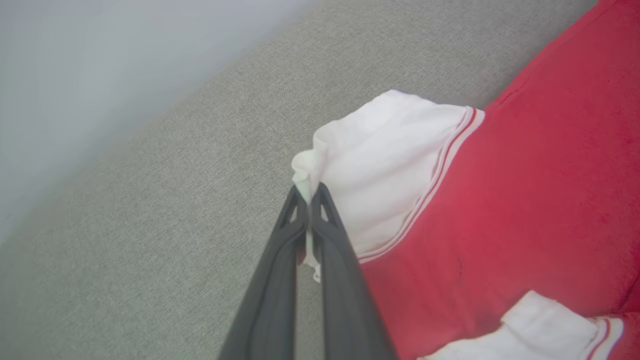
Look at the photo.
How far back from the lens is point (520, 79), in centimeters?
Its depth is about 22.2 cm.
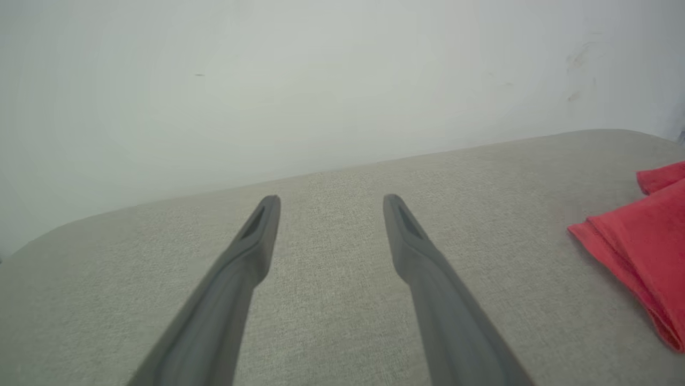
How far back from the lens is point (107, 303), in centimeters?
Its depth is about 22.9 cm.
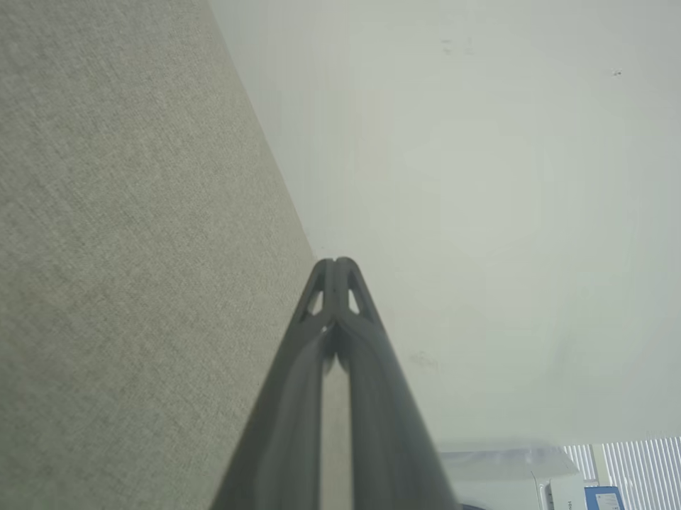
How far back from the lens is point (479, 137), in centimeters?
Its depth is about 56.3 cm.
